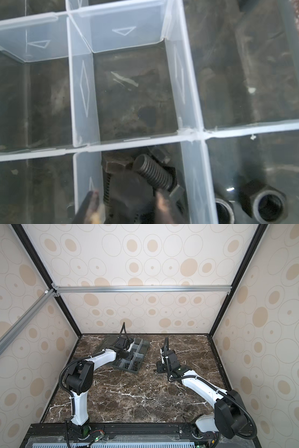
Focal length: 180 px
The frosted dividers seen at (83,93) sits 6 centimetres from the gripper's fingertips.
